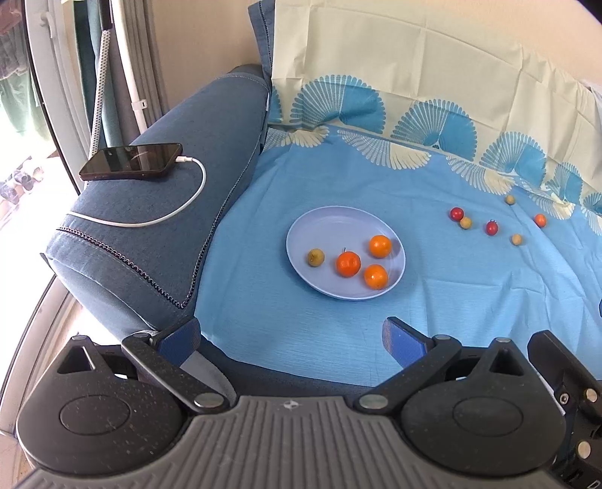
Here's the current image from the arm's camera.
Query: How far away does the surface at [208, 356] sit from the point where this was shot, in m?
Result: Approximately 0.324 metres.
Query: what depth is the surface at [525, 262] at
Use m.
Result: Approximately 0.443 metres.
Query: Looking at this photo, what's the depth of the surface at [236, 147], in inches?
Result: Approximately 19.4 inches.
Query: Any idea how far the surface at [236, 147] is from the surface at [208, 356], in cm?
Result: Approximately 36.9 centimetres.
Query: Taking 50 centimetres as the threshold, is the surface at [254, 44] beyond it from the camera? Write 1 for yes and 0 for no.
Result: 1
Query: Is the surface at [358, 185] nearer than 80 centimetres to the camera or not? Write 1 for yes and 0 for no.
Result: 1
